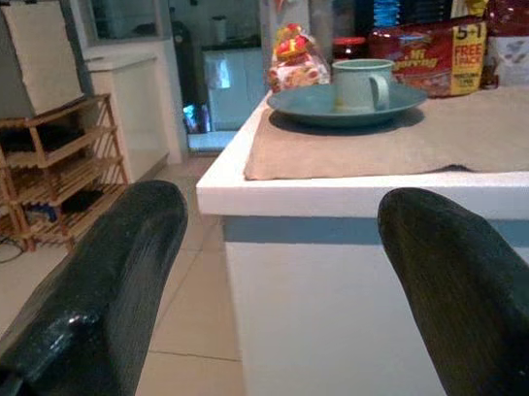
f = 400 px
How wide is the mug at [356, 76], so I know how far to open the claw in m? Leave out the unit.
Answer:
0.069
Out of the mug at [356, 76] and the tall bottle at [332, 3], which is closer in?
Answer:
mug
